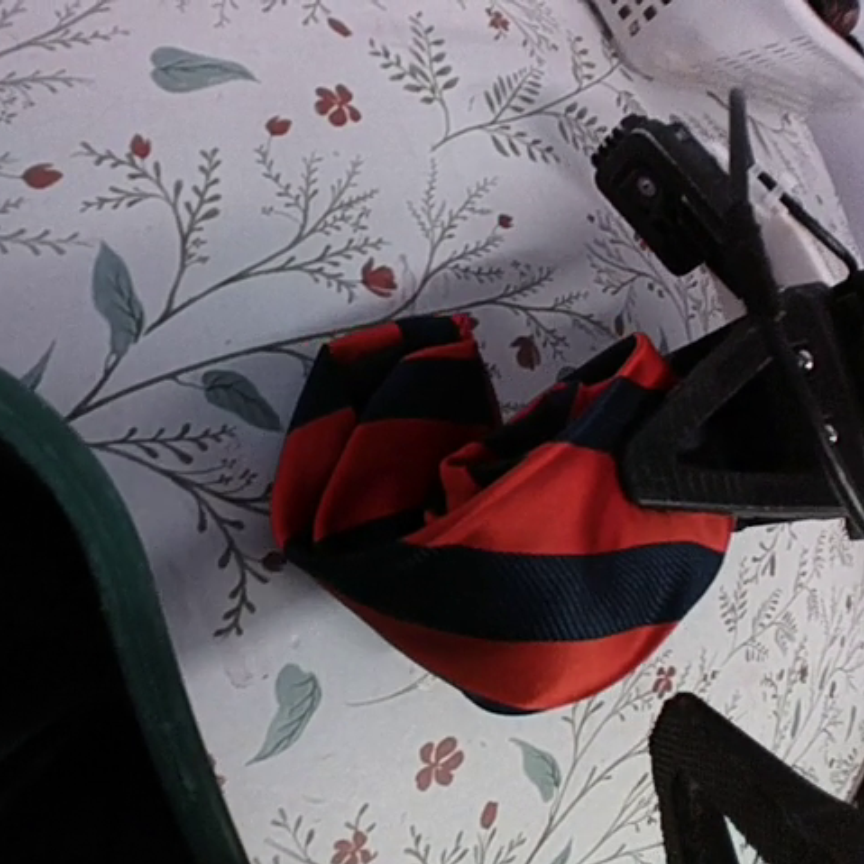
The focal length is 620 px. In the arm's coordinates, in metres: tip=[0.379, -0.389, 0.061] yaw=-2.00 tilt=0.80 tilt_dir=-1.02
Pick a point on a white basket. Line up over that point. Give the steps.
White basket: pixel (774, 49)
Spot straight below the gripper: (279, 674)
Gap right in the image ≈ 0.186 m
Gap up in the image ≈ 0.241 m
Image right, in the arm's axes = (cos(yaw), sin(yaw)) = (cos(-2.00), sin(-2.00)) = (-0.416, -0.909)
Image up, in the arm's axes = (-sin(yaw), cos(yaw)) = (0.909, -0.416)
Move = gap right * image right + gap up * image up = 0.186 * (-0.416, -0.909) + 0.241 * (0.909, -0.416) = (0.142, -0.269) m
Goal = tip + move = (0.379, -0.389) + (0.142, -0.269) = (0.521, -0.658) m
Length of the move = sqrt(0.142^2 + (-0.269)^2) = 0.304 m
Already lined up (within 0.02 m)? 0.304 >= 0.02, so no
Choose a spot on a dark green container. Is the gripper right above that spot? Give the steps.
Dark green container: pixel (8, 720)
Spot straight below the gripper: (279, 674)
Gap right in the image ≈ -0.065 m
Gap up in the image ≈ -0.010 m
Image right, in the arm's axes = (cos(yaw), sin(yaw)) = (cos(-2.00), sin(-2.00)) = (-0.416, -0.909)
Image up, in the arm's axes = (-sin(yaw), cos(yaw)) = (0.909, -0.416)
Move = gap right * image right + gap up * image up = -0.065 * (-0.416, -0.909) + (-0.010) * (0.909, -0.416) = (0.018, 0.063) m
Goal = tip + move = (0.379, -0.389) + (0.018, 0.063) = (0.397, -0.326) m
Length of the move = sqrt(0.018^2 + 0.063^2) = 0.066 m
Lined up (within 0.02 m)? 0.066 >= 0.02, so no
